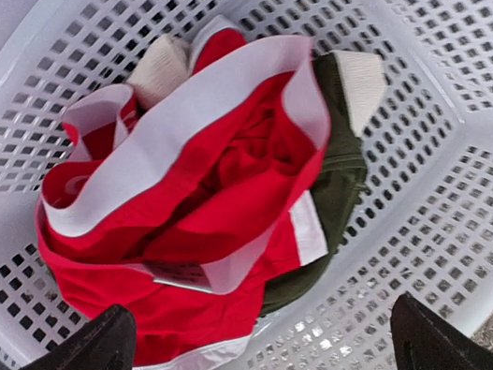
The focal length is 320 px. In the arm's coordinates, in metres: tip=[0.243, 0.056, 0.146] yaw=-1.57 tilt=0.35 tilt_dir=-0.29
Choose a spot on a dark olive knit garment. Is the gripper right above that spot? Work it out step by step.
Dark olive knit garment: pixel (338, 185)
Going straight down, the gripper lands at: (247, 240)
Offset right in the image ≈ 0.061 m
Offset up in the image ≈ 0.024 m
Image right, in the arm's axes = (cos(yaw), sin(yaw)) = (cos(-1.57), sin(-1.57)) = (0.001, -1.000)
Image up, in the arm's axes = (-sin(yaw), cos(yaw)) = (1.000, 0.001)
Move = offset right * image right + offset up * image up = 0.061 * (0.001, -1.000) + 0.024 * (1.000, 0.001) = (0.024, -0.061) m
New position = tip + move = (0.243, 0.056) + (0.024, -0.061) = (0.267, -0.005) m
Length of the move = sqrt(0.024^2 + (-0.061)^2) = 0.066 m
Lined up (within 0.02 m)? 0.066 >= 0.02, so no
